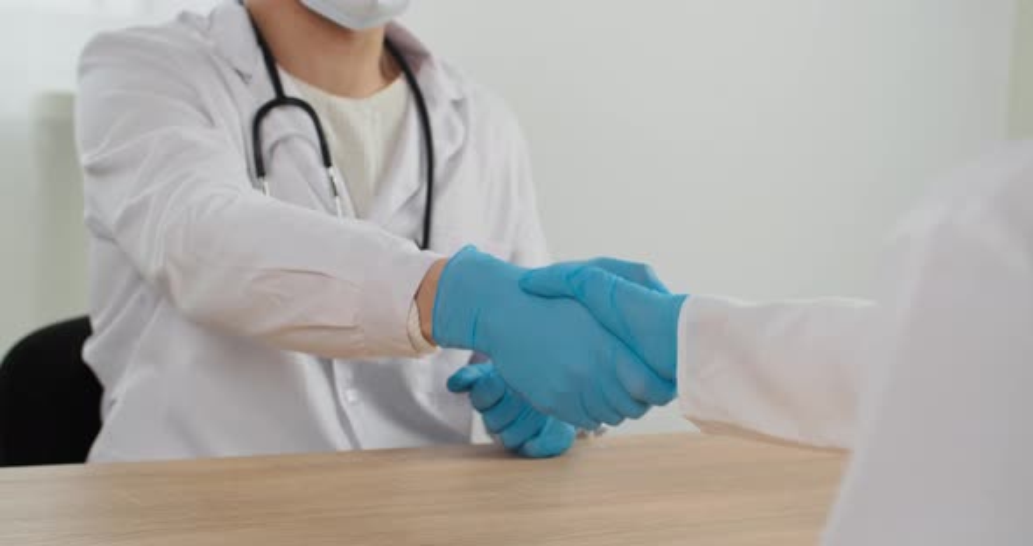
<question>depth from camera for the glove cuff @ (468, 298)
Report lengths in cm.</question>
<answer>Approximately 179.5 centimetres</answer>
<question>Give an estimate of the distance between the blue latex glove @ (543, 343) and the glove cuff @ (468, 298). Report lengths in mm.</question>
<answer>Approximately 98 millimetres</answer>
